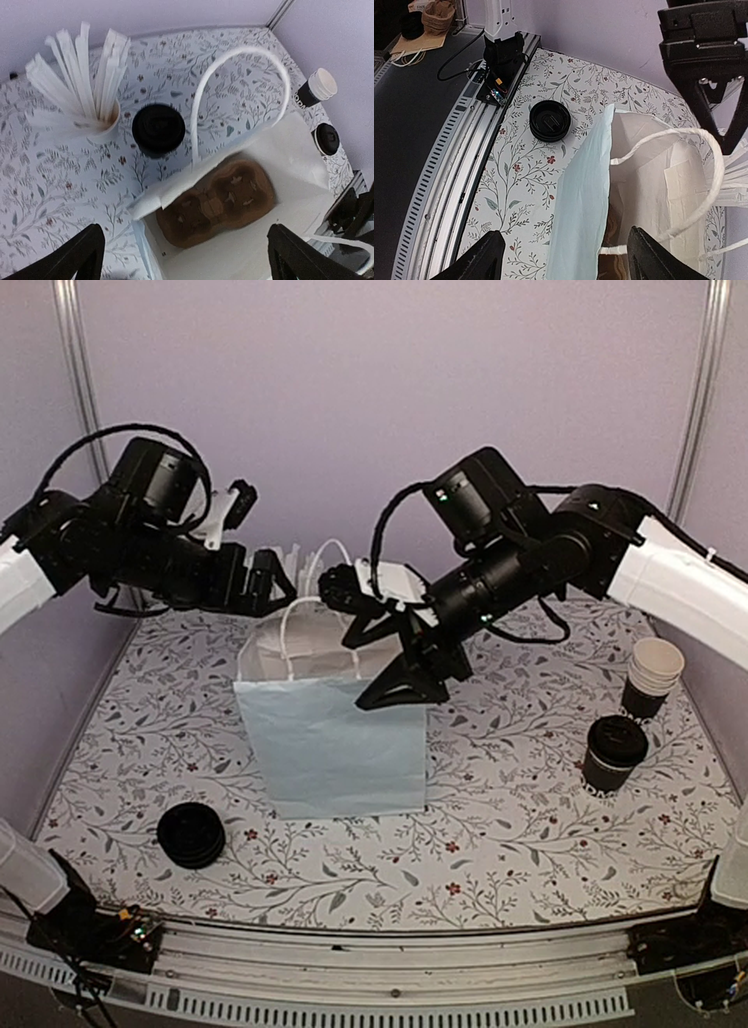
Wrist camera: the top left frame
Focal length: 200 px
> Check: the brown carrier near (219,201) lies to the left of the end effector?
a) Yes
b) No
b
> Robot, how far forward along the gripper's axis is the brown carrier near (219,201) from your fingertips?
a) 18.2 inches
b) 7.4 inches
c) 11.6 inches
b
